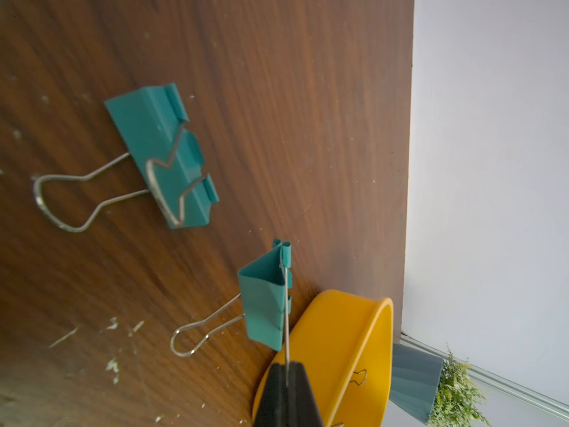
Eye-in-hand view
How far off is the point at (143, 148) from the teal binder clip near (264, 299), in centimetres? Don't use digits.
eight centimetres
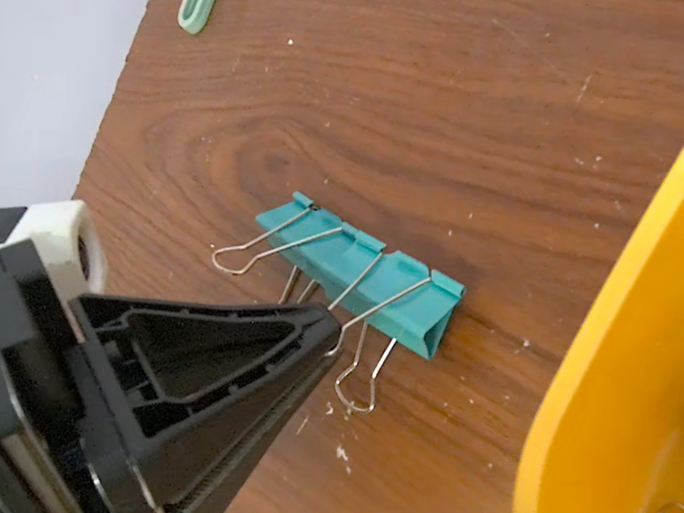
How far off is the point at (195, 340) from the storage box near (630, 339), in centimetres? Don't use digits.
thirteen centimetres
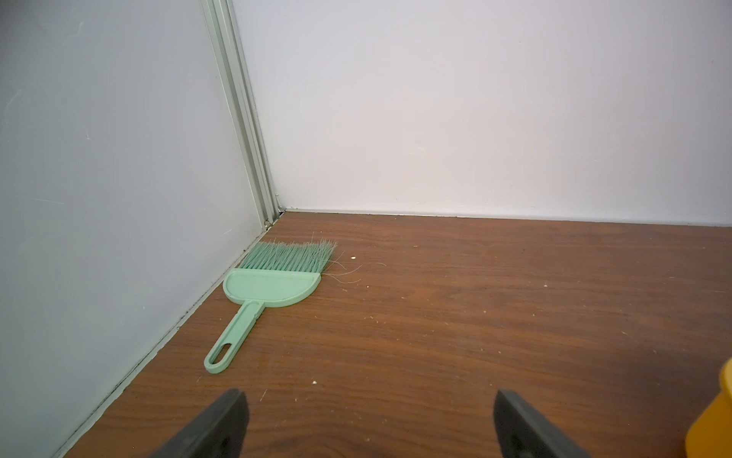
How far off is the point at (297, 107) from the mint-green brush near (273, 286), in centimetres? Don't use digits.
twenty-nine centimetres
